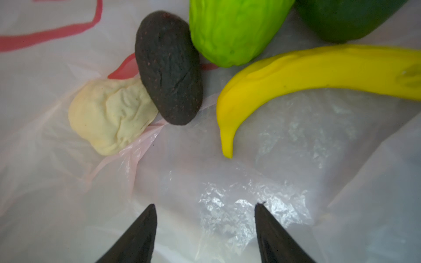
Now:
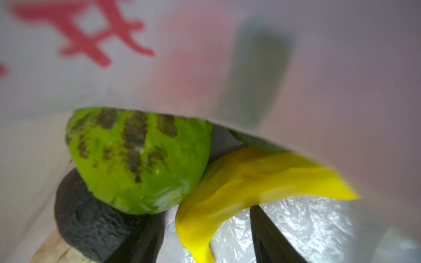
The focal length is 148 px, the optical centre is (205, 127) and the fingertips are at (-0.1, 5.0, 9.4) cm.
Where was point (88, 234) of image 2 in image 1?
[162, 55]
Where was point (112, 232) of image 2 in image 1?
[178, 63]
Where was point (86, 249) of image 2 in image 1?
[154, 69]
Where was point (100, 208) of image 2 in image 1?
[177, 39]
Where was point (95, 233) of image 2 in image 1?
[167, 56]
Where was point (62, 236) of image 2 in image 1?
[142, 50]
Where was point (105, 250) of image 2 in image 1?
[167, 76]
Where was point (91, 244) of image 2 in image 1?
[160, 66]
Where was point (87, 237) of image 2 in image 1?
[160, 57]
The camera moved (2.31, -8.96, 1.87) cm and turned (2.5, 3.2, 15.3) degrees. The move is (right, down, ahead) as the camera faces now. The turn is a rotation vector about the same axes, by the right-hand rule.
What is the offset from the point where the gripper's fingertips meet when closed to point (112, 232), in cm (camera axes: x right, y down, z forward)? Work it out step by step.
In image 1: (178, 63)
Lens distortion: small
Without the rotation = (178, 63) rotated by (-2.5, -3.2, -15.3) degrees = (155, 80)
Shift in y = 80 - 232 = -152 px
Pixels from centre = 80 - 127 = -47 px
Depth = (focal length * move down - pixels from centre * move ahead) / shift = (148 * (-8.96) - (-47) * 1.87) / (-152) = (-1326.08 - (-87.89)) / (-152) = -1238.19 / (-152) = 8.1 cm
Right of the camera ~ -5.2 cm
Down from the camera ~ 5.5 cm
Offset = (right, down, depth) - fingertips = (-5.2, 5.5, 8.1) - (-0.1, 5.0, 9.4) = (-5.1, 0.5, -1.3) cm
Between the fingers? no
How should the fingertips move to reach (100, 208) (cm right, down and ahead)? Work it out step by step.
In image 1: (177, 39)
Lens distortion: small
Without the rotation = (177, 39) rotated by (-2.5, -3.2, -15.3) degrees = (148, 58)
Shift in y = 58 - 208 = -150 px
Pixels from centre = 58 - 127 = -69 px
Depth = (focal length * move down - pixels from centre * move ahead) / shift = (148 * (-8.96) - (-69) * 1.87) / (-150) = (-1326.08 - (-129.03)) / (-150) = -1197.05 / (-150) = 8.0 cm
Right of the camera ~ -5.7 cm
Down from the camera ~ 4.1 cm
Offset = (right, down, depth) - fingertips = (-5.7, 4.1, 8.0) - (-0.1, 5.0, 9.4) = (-5.6, -0.9, -1.4) cm
Between the fingers? no
